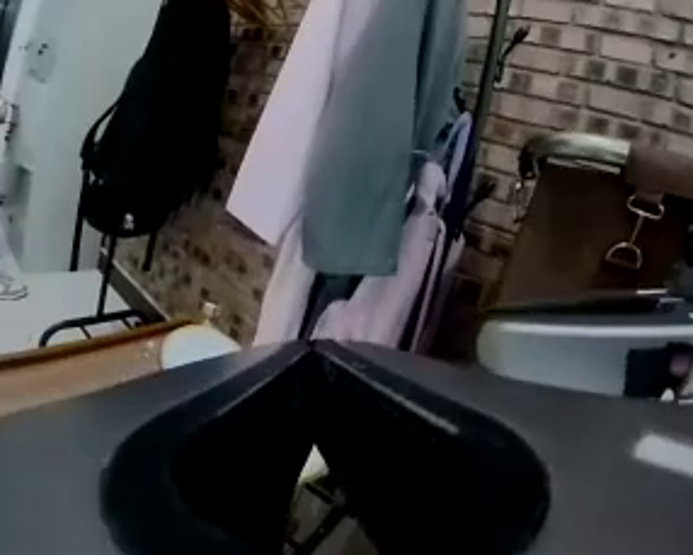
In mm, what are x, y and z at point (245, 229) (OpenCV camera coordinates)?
(-337, -155, 1199)

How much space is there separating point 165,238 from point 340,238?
1.248 metres

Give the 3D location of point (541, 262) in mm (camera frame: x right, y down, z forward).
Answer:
(196, -7, 359)

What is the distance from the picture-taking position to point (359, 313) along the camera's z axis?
23.35 inches

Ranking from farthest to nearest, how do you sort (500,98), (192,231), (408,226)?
1. (192,231)
2. (500,98)
3. (408,226)

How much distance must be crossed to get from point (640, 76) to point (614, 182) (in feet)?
1.924

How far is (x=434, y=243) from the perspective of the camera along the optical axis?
0.573 metres

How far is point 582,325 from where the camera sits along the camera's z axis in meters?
0.126

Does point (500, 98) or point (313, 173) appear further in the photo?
point (500, 98)

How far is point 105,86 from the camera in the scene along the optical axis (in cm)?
132.2

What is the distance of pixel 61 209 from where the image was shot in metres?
1.462

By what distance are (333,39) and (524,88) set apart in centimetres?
52.6

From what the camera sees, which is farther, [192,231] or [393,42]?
[192,231]

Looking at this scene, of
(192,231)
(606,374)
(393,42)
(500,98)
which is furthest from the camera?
(192,231)

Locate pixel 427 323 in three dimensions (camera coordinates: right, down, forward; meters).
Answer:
(0.141, 0.082, 0.657)

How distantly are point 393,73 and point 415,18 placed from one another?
0.081 m

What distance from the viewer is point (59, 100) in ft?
3.975

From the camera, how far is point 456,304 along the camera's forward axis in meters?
0.896

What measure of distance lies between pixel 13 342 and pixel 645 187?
70.86 inches

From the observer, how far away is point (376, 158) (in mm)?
428

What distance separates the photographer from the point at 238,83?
1.128 metres

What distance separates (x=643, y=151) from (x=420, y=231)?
12.42 inches

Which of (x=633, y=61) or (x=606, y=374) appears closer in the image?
(x=606, y=374)
